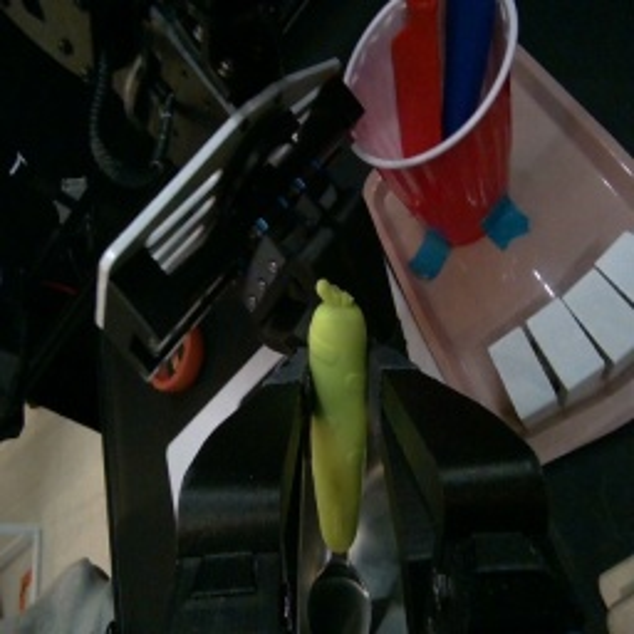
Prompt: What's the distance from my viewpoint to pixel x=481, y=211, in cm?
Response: Pixel x=481, y=211 sits about 25.7cm away.

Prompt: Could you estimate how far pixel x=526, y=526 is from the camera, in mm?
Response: It's about 72mm away.

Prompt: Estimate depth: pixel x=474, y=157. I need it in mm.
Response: Close to 213mm.

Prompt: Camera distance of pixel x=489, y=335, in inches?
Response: Close to 10.3in.

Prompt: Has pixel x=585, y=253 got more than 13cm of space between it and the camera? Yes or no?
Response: yes

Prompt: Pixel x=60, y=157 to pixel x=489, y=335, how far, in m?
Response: Around 0.688m, point to point.

